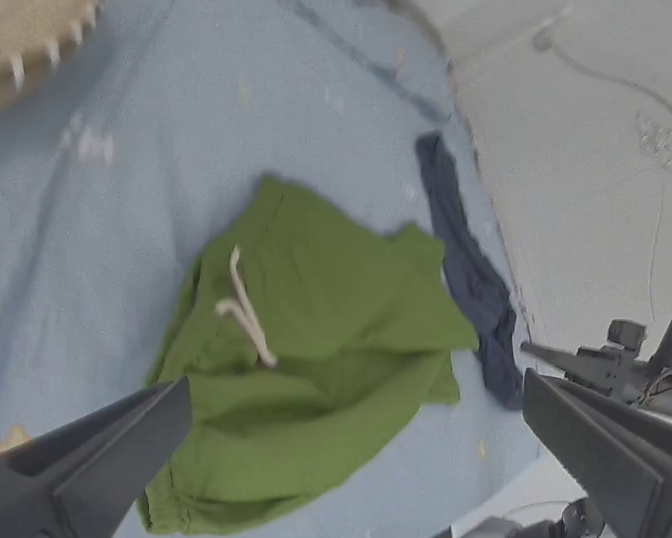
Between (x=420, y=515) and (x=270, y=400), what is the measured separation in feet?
0.935

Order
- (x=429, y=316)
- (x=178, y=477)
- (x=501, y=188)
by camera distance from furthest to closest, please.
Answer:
(x=501, y=188) → (x=429, y=316) → (x=178, y=477)

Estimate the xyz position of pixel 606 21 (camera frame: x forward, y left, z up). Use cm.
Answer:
(93.2, -100.9, 87.7)

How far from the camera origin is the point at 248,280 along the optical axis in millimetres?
311

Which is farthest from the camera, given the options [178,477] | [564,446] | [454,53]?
[454,53]

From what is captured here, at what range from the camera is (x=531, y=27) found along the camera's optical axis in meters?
1.156

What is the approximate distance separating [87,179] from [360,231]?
320 millimetres

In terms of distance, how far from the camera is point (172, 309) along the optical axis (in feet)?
0.960

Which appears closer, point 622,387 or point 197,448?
point 197,448

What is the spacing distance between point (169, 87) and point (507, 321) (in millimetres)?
739

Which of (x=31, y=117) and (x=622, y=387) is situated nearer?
(x=31, y=117)

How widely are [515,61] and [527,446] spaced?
1333 mm

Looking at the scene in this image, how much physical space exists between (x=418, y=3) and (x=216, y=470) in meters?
2.002

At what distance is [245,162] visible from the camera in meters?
0.405

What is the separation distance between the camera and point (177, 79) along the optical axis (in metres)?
0.360

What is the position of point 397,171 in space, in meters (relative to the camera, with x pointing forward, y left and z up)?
(0.695, -0.122, 0.192)

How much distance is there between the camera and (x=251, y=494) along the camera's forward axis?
0.251 metres

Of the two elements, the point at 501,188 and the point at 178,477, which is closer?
the point at 178,477

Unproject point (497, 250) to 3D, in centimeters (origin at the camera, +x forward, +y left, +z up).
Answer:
(100.2, -46.7, 4.6)

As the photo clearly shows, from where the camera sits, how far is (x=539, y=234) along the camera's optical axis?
1.011m

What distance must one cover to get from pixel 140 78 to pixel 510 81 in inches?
52.83

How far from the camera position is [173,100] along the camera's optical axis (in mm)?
349

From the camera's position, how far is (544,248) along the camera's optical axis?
990 mm
